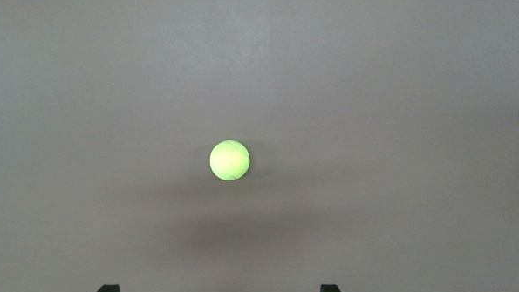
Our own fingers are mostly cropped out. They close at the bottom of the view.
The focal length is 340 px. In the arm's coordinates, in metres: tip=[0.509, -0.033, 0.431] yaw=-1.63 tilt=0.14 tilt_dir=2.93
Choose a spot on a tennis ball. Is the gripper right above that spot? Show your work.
Tennis ball: pixel (228, 160)
Where the gripper would land: (241, 146)
Error right in the picture ≈ -0.020 m
Error up in the picture ≈ -0.019 m
Picture right, in the arm's axes = (cos(yaw), sin(yaw)) = (cos(-1.63), sin(-1.63)) = (-0.059, -0.998)
Picture up, in the arm's axes = (-sin(yaw), cos(yaw)) = (0.998, -0.059)
Move = error right * picture right + error up * picture up = -0.020 * (-0.059, -0.998) + (-0.019) * (0.998, -0.059) = (-0.018, 0.021) m
New position = tip + move = (0.509, -0.033) + (-0.018, 0.021) = (0.491, -0.012) m
Distance to move = sqrt((-0.018)^2 + 0.021^2) = 0.028 m
Lined up (within 0.02 m)? 0.028 >= 0.02, so no
